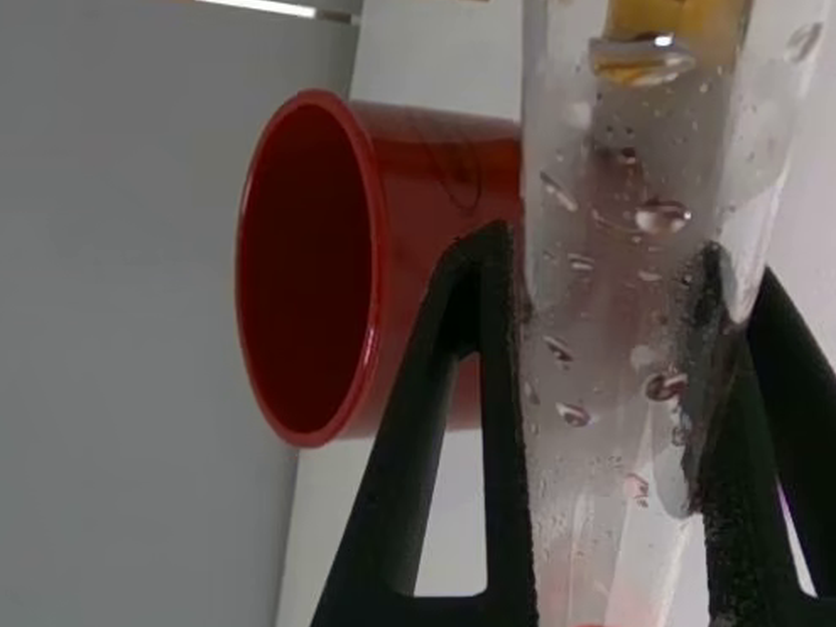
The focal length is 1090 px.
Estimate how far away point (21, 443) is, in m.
0.41
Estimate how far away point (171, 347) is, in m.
0.43
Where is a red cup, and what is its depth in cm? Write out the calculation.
Location: (382, 178)
Opposite edges: (343, 436), (395, 107)
Apparent size = sqrt((395 - 343)^2 + (436 - 107)^2) = 333 px
Physical size ≈ 7.2 cm
Depth = focal length * physical size / apparent size = 1090 * 7.2 / 333 = 23.6 cm
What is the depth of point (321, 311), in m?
0.29
